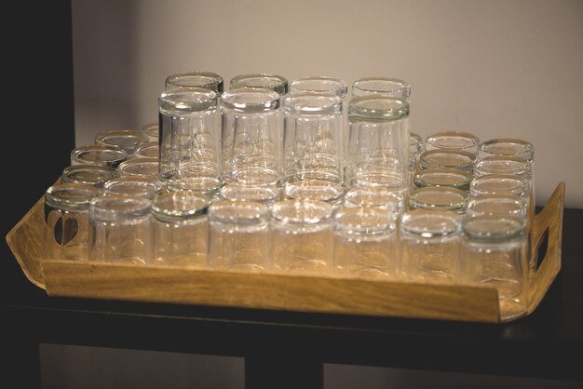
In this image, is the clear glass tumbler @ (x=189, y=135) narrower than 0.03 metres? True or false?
False.
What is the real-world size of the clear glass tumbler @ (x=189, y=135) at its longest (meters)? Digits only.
0.10
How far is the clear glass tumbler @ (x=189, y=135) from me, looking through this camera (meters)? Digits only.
1.99
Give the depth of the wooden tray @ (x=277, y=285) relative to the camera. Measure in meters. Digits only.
1.81
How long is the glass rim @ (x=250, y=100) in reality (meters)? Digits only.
0.07
